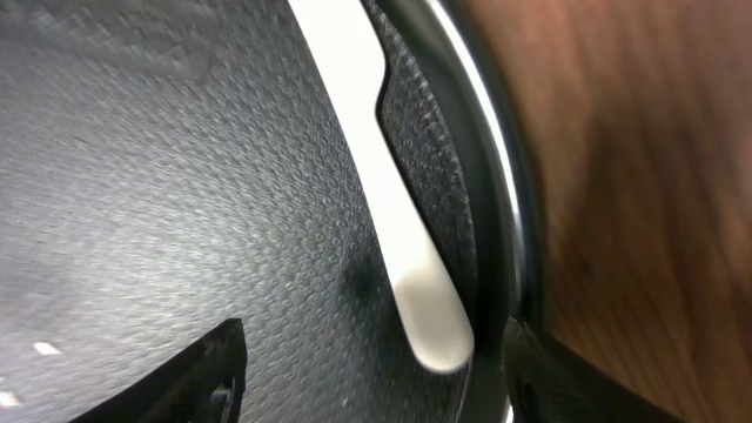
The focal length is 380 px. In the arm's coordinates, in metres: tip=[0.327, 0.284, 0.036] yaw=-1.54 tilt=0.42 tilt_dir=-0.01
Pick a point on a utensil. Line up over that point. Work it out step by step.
Utensil: pixel (388, 201)
Going straight down, the gripper lands at: (370, 305)
Error right in the picture ≈ 0.005 m
Error up in the picture ≈ 0.037 m
Picture right, in the arm's axes = (cos(yaw), sin(yaw)) = (cos(-1.54), sin(-1.54)) = (0.031, -1.000)
Picture up, in the arm's axes = (-sin(yaw), cos(yaw)) = (1.000, 0.031)
Move = error right × picture right + error up × picture up = 0.005 × (0.031, -1.000) + 0.037 × (1.000, 0.031) = (0.037, -0.004) m
New position = tip + move = (0.327, 0.284) + (0.037, -0.004) = (0.364, 0.280) m
Distance to move = √(0.037² + (-0.004)²) = 0.037 m
Lined up to begin with (within 0.02 m)? 0.037 ≥ 0.02, so no
